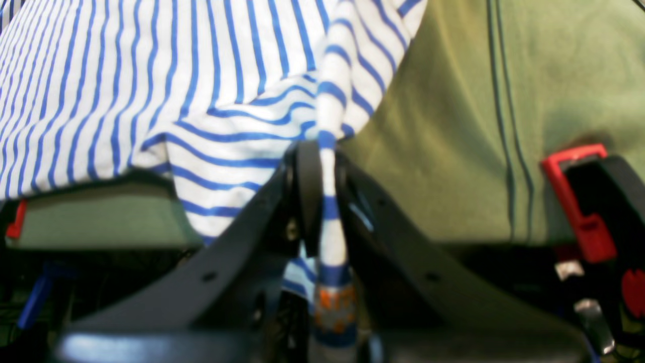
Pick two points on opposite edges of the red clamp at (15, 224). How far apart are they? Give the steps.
Real size ~ 3.0 cm
Endpoints: (12, 238), (21, 200)
Apparent size = sqrt((21 - 12)**2 + (238 - 200)**2) = 39 px
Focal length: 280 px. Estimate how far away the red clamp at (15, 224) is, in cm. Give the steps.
Distance from the camera = focal length * real size / apparent size = 280 * 3.0 / 39 = 21.5 cm
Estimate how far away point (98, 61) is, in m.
0.231
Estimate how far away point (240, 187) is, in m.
0.162
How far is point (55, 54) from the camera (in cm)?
24.4
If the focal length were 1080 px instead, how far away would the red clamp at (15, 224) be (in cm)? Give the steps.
Distance from the camera = focal length * real size / apparent size = 1080 * 3.0 / 39 = 83.1 cm
